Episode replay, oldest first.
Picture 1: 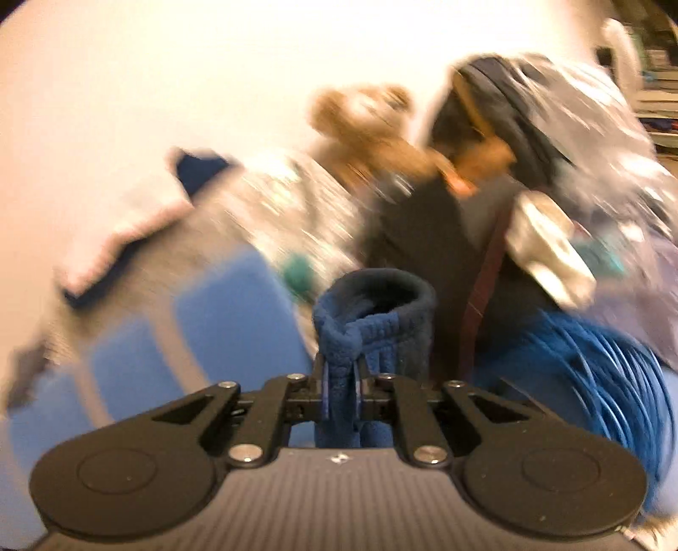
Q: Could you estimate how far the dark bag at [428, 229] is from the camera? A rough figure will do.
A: 40 centimeters
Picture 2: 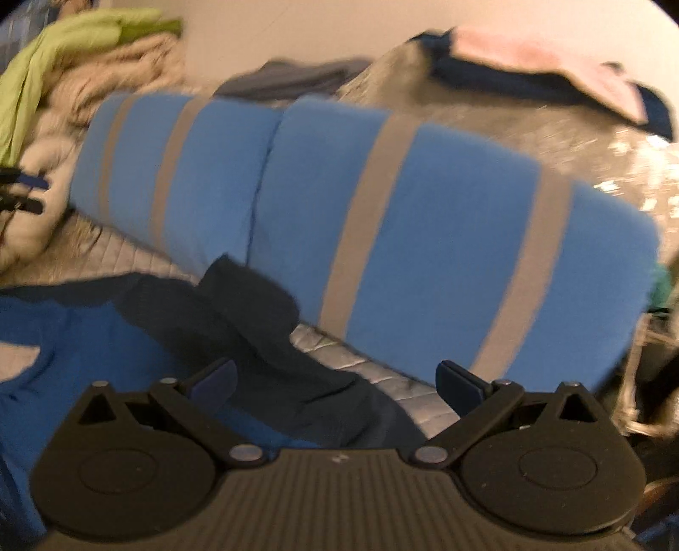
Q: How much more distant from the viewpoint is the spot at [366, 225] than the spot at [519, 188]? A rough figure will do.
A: 8 centimeters
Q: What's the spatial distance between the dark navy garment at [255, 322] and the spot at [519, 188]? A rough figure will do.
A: 37 centimeters
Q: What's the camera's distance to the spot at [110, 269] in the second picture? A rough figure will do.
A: 55 centimeters
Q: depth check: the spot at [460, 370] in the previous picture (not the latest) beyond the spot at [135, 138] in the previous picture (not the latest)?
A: nope
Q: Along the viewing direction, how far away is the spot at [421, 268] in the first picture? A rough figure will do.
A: 39 centimeters
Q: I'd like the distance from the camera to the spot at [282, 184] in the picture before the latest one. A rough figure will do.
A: 56 centimeters
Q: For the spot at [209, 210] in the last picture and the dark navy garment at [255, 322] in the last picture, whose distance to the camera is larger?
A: the spot at [209, 210] in the last picture
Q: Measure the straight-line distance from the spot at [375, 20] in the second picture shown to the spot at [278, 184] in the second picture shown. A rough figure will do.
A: 48 centimeters
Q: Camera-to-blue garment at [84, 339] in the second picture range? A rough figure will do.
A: 36 centimeters
